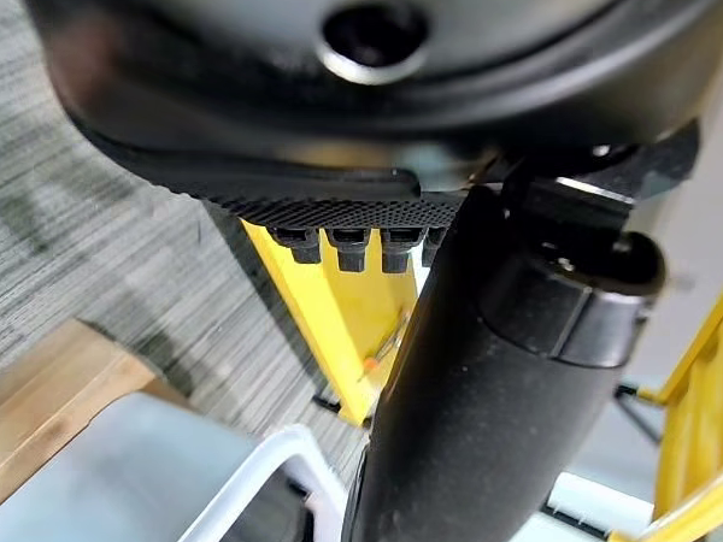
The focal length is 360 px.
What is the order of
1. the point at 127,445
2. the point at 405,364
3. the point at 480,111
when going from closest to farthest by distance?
the point at 480,111
the point at 405,364
the point at 127,445

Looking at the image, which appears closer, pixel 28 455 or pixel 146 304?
pixel 28 455

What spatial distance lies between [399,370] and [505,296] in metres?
0.031

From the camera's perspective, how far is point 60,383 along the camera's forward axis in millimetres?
526

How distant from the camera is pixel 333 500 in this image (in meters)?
0.607

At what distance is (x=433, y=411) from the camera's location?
69 mm

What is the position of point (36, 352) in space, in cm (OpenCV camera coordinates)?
(-49.9, 12.6, 57.5)

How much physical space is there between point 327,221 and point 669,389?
1103 mm

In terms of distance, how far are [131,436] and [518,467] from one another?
1.738 feet

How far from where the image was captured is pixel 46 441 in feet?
1.566

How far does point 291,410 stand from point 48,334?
791 millimetres

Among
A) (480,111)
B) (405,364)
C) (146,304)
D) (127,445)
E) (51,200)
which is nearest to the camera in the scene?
(480,111)

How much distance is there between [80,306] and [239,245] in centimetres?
33.4

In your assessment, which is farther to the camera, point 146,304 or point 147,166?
point 146,304

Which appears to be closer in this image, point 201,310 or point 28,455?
point 28,455

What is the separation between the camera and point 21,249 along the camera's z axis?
0.568 meters

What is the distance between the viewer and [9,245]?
0.555 m

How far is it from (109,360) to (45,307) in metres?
0.162

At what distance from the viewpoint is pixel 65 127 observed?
583 mm

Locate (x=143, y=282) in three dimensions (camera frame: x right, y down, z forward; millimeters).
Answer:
(-419, 25, 728)

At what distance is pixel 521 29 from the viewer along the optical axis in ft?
0.140

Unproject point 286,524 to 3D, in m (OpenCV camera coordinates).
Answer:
(-0.119, 0.403, 0.560)

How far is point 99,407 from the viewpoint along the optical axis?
0.514m
